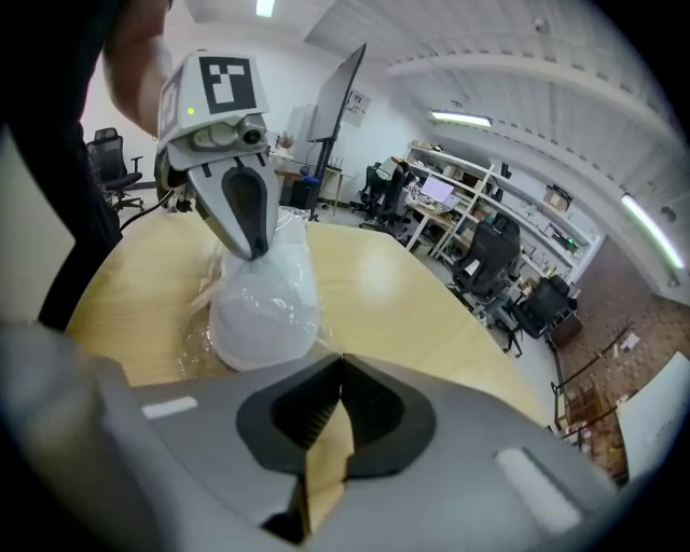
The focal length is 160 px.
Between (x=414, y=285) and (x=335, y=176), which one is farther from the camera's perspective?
(x=335, y=176)

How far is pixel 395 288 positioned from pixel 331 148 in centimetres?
160.3

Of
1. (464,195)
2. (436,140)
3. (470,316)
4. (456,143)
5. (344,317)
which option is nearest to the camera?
(344,317)

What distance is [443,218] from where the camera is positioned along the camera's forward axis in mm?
2281

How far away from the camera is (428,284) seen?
32.1 cm

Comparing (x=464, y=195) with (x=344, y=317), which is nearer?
(x=344, y=317)

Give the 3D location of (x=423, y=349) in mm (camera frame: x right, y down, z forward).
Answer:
(100, 96, 182)

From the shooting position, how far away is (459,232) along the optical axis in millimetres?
2514

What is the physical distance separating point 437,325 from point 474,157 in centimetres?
472.4

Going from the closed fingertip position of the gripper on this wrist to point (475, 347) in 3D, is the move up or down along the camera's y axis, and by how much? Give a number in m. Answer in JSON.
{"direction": "down", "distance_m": 0.070}

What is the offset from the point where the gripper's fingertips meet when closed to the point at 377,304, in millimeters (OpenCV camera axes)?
(55, -10, 116)

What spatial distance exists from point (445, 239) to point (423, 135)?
8.502ft

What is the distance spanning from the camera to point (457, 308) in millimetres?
285

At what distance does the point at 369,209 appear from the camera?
3.369m

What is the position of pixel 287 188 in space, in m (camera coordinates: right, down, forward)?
(-0.765, -1.166, 2.006)

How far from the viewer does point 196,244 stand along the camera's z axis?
177mm

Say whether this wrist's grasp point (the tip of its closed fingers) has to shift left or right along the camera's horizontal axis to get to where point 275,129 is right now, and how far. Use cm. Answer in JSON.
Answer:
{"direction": "left", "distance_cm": 104.6}

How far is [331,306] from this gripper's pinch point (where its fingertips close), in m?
0.087

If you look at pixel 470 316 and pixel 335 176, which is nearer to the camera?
pixel 470 316

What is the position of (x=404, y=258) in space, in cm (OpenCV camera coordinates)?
(15.1, -3.8, 38.7)

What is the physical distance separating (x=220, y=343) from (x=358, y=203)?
3.820 m

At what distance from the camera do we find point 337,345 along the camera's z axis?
0.155 m

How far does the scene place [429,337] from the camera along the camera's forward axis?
0.202 meters

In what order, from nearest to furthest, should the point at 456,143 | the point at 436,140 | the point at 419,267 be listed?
1. the point at 419,267
2. the point at 456,143
3. the point at 436,140

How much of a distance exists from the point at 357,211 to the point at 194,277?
11.620 feet

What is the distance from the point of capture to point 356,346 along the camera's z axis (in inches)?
6.30

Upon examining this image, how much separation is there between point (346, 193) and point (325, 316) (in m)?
3.535
